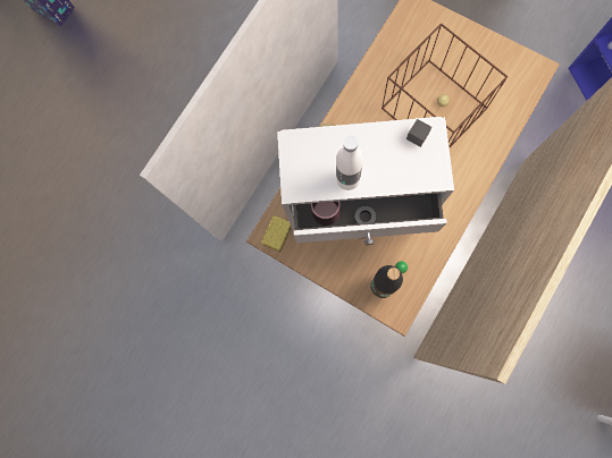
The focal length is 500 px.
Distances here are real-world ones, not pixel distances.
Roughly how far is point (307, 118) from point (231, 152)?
0.68 m

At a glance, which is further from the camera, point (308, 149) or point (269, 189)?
point (269, 189)

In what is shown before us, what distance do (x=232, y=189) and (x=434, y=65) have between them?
36.73 inches

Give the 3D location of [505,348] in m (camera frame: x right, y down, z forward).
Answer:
(0.443, 0.265, 1.082)

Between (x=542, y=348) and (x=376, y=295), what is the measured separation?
1088mm

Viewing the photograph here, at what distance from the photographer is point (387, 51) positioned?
5.568ft

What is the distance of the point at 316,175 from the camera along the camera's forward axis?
4.027 ft

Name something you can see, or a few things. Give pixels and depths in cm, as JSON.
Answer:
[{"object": "mug", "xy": [326, 211], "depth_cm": 132.2}, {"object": "sponge", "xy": [276, 234], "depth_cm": 154.7}, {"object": "bottle", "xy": [386, 281], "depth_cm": 129.8}]

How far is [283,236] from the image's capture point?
1.54m

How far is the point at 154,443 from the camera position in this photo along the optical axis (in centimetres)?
215.5

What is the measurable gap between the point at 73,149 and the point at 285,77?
119.6 cm

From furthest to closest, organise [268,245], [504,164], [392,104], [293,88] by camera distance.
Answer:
[504,164] > [293,88] > [392,104] > [268,245]

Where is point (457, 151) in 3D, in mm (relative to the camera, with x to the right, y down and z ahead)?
(489, -252, 1607)

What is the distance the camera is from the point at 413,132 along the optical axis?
3.910 feet

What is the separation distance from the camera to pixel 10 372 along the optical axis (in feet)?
7.42

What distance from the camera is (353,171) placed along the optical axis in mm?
1083

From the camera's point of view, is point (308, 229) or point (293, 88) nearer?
point (308, 229)

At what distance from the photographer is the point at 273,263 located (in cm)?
229.5
